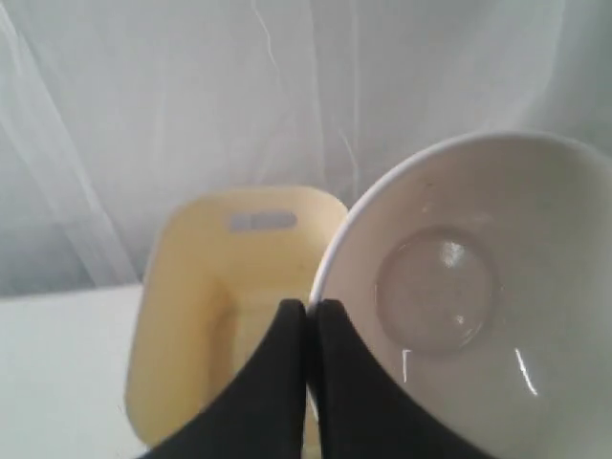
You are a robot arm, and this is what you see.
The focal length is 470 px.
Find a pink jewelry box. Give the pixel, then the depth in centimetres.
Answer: Not in this picture
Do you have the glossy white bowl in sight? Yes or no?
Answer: Yes
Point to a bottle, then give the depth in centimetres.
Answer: Not visible
